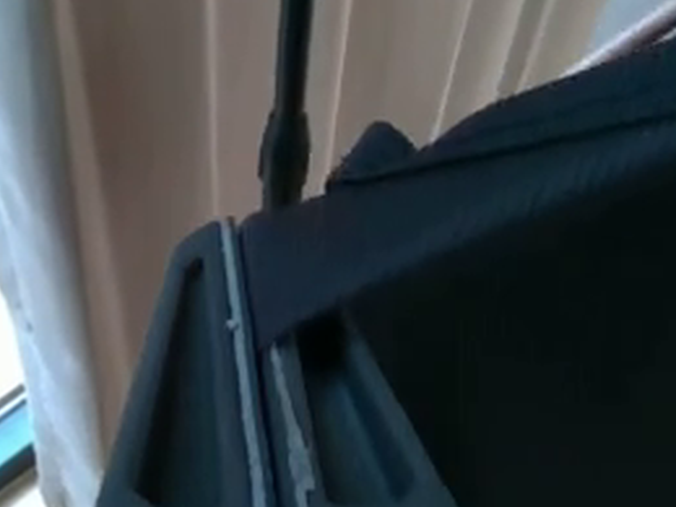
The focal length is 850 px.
Question: Tell me how far into the scene point (352, 37) sits, measured from the camera. Report lengths in centimeters.
Answer: 90.5 cm

Question: Tell me how far into the scene point (162, 94) sits, measured from the camera. Report lengths in centimeters.
Answer: 72.2 cm

Question: Tell me how far into the scene point (326, 139) sits, measured from the camera. Report lengths in centimeters.
Answer: 97.5 cm

Question: Tell me how far into the scene point (87, 157) sits, measured from the camera. Report lengths in centimeters.
Answer: 68.5 cm

Question: Tell me how far into the scene point (347, 6) sits, measured from the camera. Report lengths in centimeters.
Answer: 85.9 cm

Question: Tell me how far into the scene point (495, 1) sits, measured from the camera. Report lengths in centimeters.
Answer: 105.4 cm

